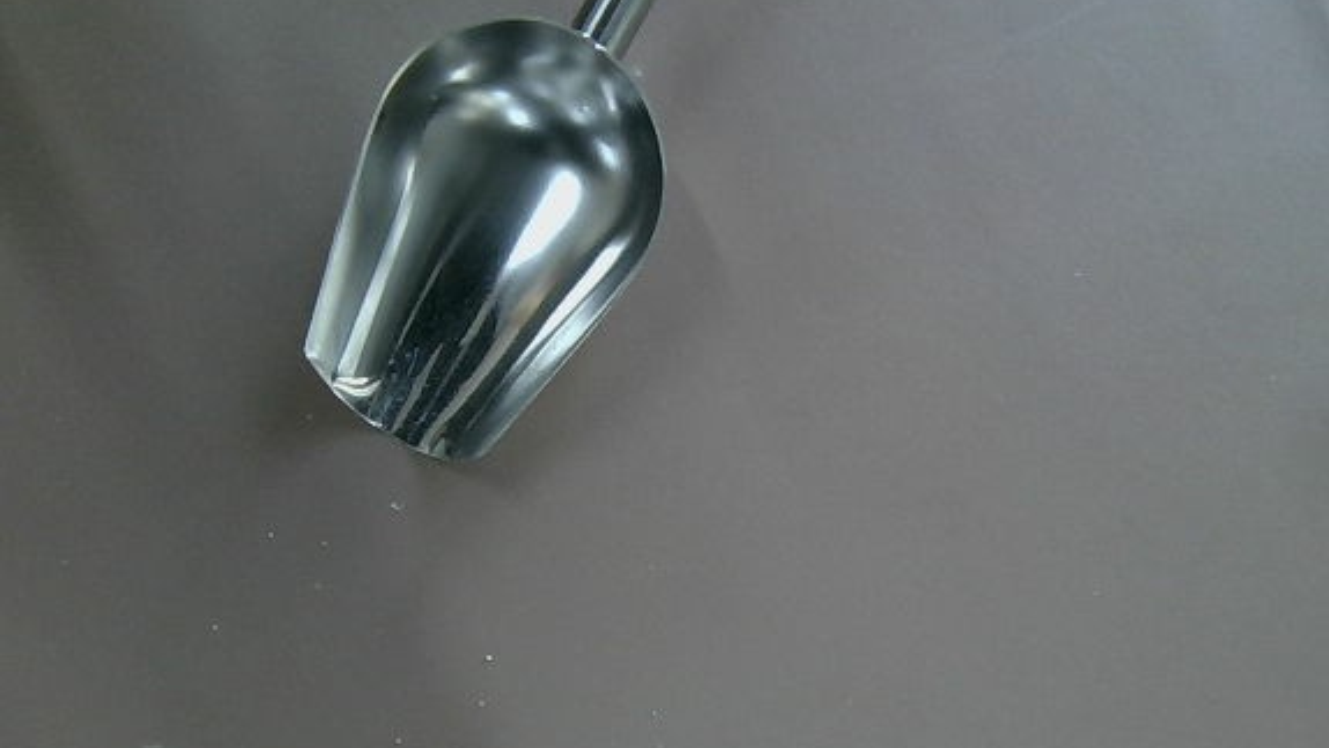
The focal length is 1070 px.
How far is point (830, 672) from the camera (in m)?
0.38
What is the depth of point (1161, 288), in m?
0.39
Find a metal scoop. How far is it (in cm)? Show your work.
Location: (489, 237)
Endpoints: (374, 119), (659, 217)
Size in the image = sqrt((659 - 374)^2 + (217 - 119)^2) = 301 px
Physical size: about 9.5 cm
Depth = focal length * physical size / size in the image = 1070 * 9.5 / 301 = 33.8 cm
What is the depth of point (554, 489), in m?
0.38
